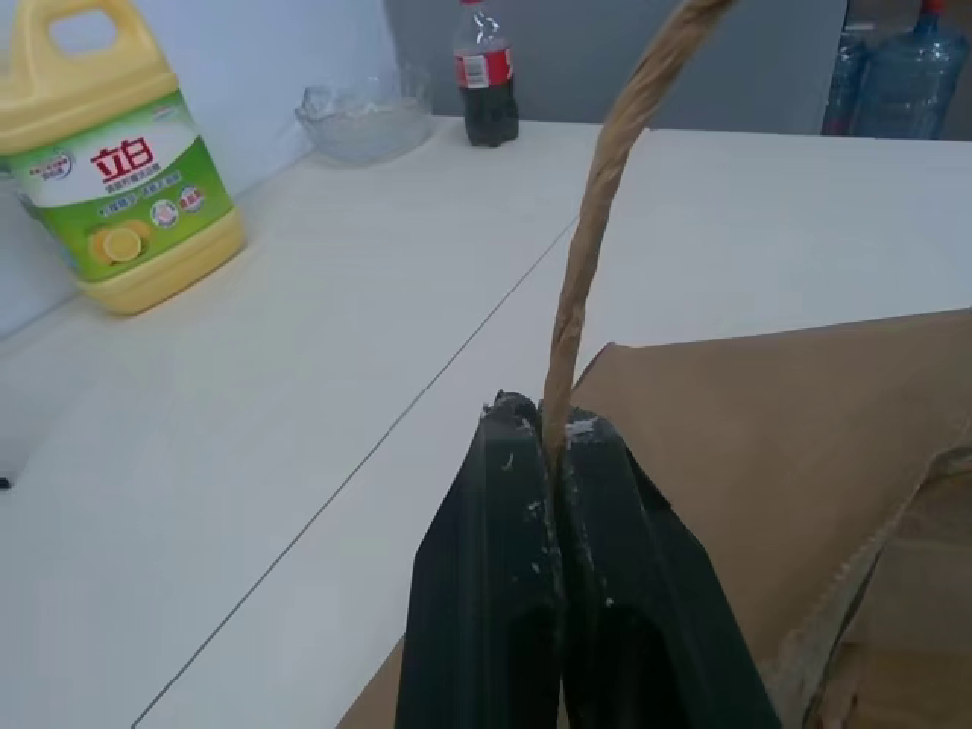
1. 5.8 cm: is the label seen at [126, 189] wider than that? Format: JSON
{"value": true}
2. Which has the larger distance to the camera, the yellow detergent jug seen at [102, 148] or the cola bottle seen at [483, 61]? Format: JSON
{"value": "cola bottle"}
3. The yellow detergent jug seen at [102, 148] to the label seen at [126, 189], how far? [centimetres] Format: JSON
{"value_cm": 3.2}
